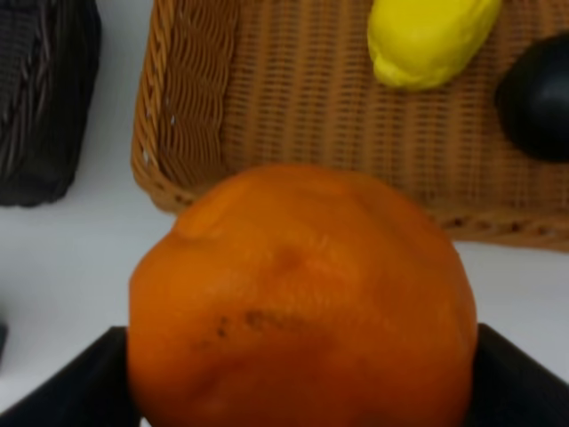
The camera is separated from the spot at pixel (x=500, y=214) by 24.8 cm.
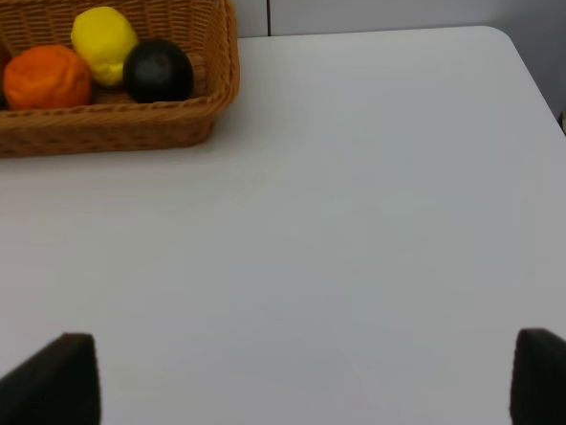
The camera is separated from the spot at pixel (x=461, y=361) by 38.8 cm.
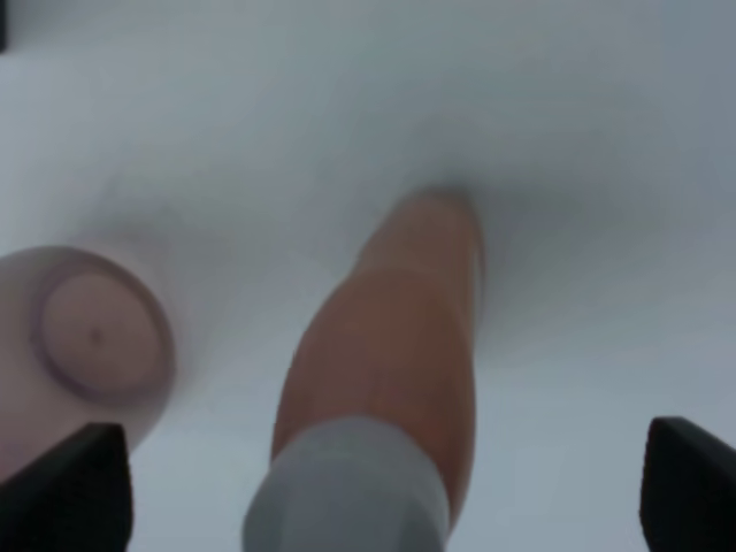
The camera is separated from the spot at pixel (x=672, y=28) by 16.5 cm.
